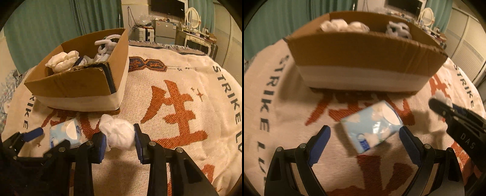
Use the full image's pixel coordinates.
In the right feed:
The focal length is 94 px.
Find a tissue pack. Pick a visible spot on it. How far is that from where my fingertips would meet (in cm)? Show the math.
Where the fingertips would meet: at (363, 125), depth ≈ 13.1 cm
Tissue pack: at (372, 128), depth ≈ 11.4 cm
Forward = object depth - fingertip depth = 11.4 - 13.1 = -1.7 cm
Right of the fingertips ≈ 1.1 cm
Down from the fingertips ≈ -0.1 cm
Distance = √(forward² + right² + down²) = √((-1.7)² + 1.1² + (-0.1)²) = 2.0 cm
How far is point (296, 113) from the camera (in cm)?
12.9
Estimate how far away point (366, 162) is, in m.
0.11
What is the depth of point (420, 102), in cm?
16.5
